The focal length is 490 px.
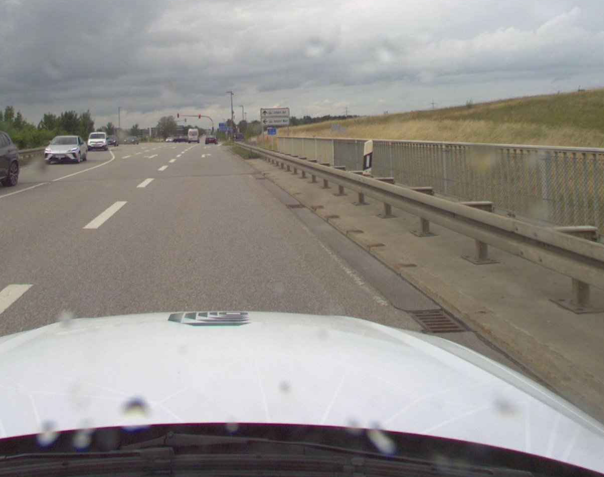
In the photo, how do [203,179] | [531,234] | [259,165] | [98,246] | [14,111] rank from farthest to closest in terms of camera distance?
[14,111] > [259,165] > [203,179] > [98,246] > [531,234]

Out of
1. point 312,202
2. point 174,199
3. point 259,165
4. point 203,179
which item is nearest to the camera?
point 312,202

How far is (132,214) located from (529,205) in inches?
254

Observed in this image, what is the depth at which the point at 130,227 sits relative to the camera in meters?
7.69

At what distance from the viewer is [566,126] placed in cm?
4684

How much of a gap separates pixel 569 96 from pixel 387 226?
7235cm

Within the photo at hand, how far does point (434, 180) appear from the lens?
867 centimetres

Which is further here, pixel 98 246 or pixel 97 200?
pixel 97 200

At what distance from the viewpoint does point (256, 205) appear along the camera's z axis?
10.2 metres

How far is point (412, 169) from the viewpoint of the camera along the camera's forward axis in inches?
372

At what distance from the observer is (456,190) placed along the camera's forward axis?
316 inches

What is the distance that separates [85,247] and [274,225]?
2.98 metres

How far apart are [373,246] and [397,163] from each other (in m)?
4.08

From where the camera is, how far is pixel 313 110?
93.2ft

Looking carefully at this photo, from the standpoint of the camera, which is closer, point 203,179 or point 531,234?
point 531,234

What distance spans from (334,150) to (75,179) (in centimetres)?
907

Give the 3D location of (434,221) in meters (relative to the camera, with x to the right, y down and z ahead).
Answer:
(1.39, -0.22, 5.83)

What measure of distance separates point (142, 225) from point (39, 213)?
2.69m

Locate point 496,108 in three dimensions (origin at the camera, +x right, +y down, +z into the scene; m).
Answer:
(22.94, -15.75, 63.08)

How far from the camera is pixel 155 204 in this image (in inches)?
404

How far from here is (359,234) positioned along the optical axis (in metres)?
7.08

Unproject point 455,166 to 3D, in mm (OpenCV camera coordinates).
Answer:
(2252, -1115, 7970)
